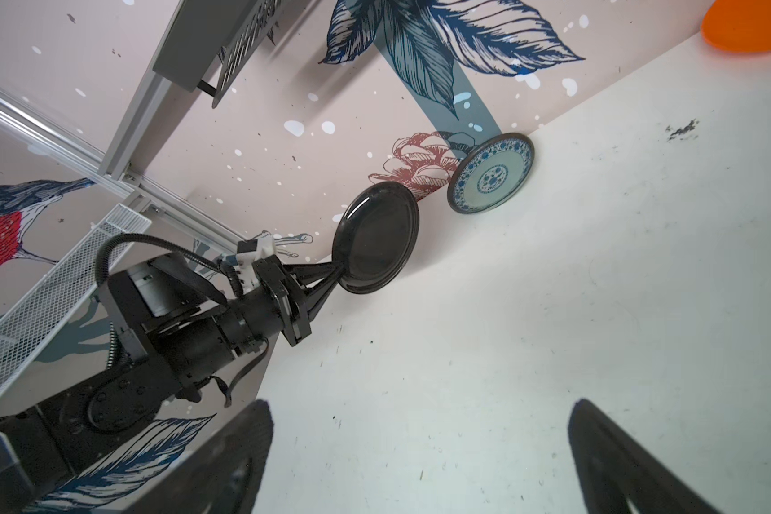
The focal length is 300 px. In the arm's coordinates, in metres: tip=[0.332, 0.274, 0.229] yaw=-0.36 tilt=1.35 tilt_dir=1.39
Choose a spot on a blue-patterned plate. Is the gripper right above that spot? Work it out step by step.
Blue-patterned plate: at (492, 171)
Spot straight below the gripper: (619, 505)
Gap right in the image ≈ -0.006 m
Gap up in the image ≈ 0.394 m
Image right, in the arm's axes = (cos(yaw), sin(yaw)) = (cos(-0.36), sin(-0.36)) = (0.936, -0.352)
Image up, in the arm's axes = (-sin(yaw), cos(yaw)) = (0.352, 0.936)
Move = gap right × image right + gap up × image up = -0.006 × (0.936, -0.352) + 0.394 × (0.352, 0.936) = (0.133, 0.371) m
Goal = tip + move = (0.332, 0.274) + (0.133, 0.371) = (0.465, 0.645) m
Length of the move = √(0.133² + 0.371²) = 0.394 m
Lined up (within 0.02 m)? 0.394 ≥ 0.02, so no
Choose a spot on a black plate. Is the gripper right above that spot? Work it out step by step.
Black plate: at (379, 226)
Spot straight below the gripper: (619, 505)
Gap right in the image ≈ -0.168 m
Gap up in the image ≈ 0.314 m
Image right, in the arm's axes = (cos(yaw), sin(yaw)) = (cos(-0.36), sin(-0.36)) = (0.936, -0.352)
Image up, in the arm's axes = (-sin(yaw), cos(yaw)) = (0.352, 0.936)
Move = gap right × image right + gap up × image up = -0.168 × (0.936, -0.352) + 0.314 × (0.352, 0.936) = (-0.047, 0.353) m
Goal = tip + move = (0.332, 0.274) + (-0.047, 0.353) = (0.285, 0.627) m
Length of the move = √((-0.047)² + 0.353²) = 0.356 m
Lined up (within 0.02 m)? 0.356 ≥ 0.02, so no
